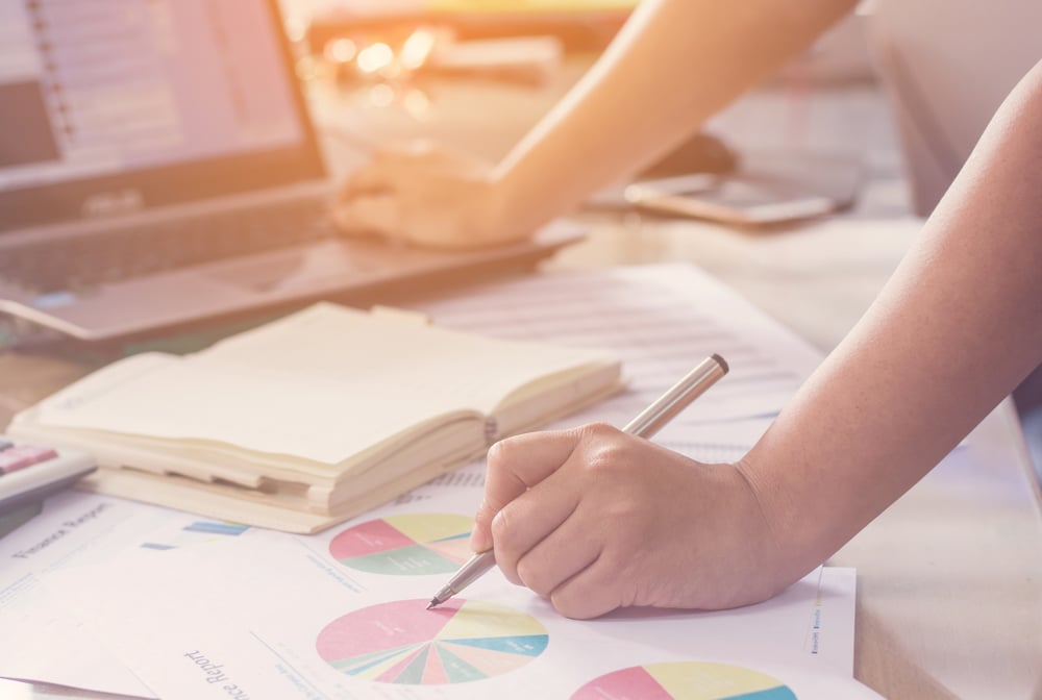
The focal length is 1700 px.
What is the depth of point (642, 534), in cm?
49.5
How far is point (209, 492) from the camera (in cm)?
57.6
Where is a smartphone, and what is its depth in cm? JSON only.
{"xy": [751, 194], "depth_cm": 101.8}
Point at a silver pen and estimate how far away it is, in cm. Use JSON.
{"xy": [631, 427], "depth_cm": 55.6}
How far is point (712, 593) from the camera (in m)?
0.50
